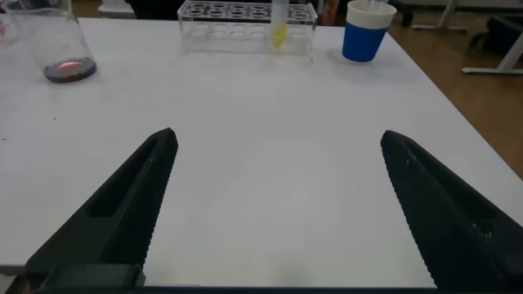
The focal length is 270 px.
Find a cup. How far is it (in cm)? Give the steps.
Position in the image: (369, 13)
Edges: (345, 30), (384, 34)
Size in the image = √((384 − 345)² + (34 − 30)²) = 39 px
Actual size ≈ 6.4 cm
Distance = focal length × actual size / size in the image = 270 × 6.4 / 39 = 44.3 cm
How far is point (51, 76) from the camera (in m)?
0.396
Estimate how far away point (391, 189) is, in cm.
27.9
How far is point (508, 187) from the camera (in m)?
0.287
